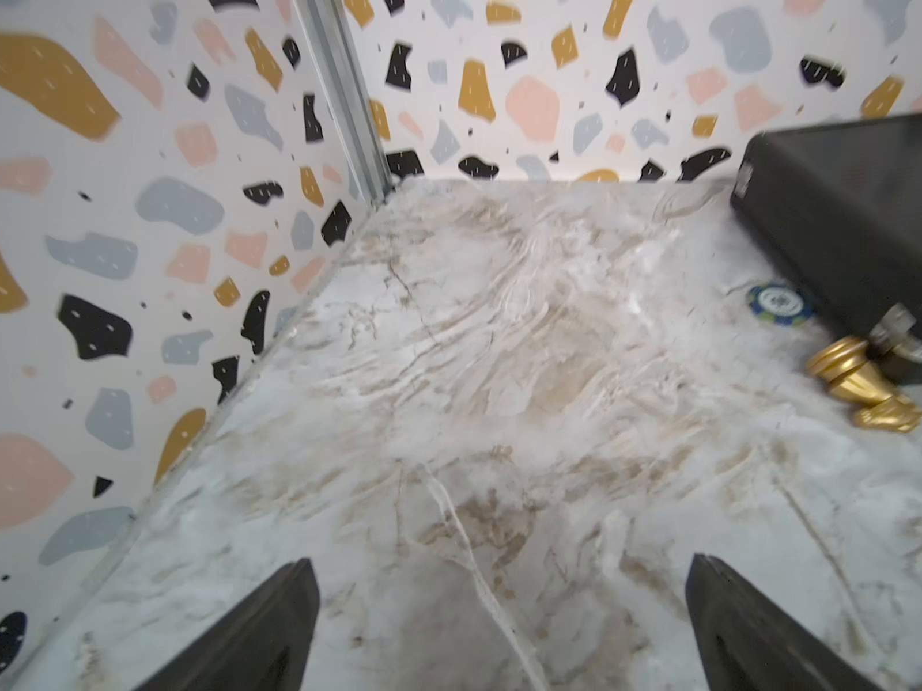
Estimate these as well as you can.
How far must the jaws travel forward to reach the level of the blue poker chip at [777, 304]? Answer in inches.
7.6 in
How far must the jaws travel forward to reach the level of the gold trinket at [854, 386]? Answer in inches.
4.6 in
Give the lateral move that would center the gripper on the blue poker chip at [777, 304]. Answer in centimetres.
right 19.0 cm
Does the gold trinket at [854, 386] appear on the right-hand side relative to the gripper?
yep
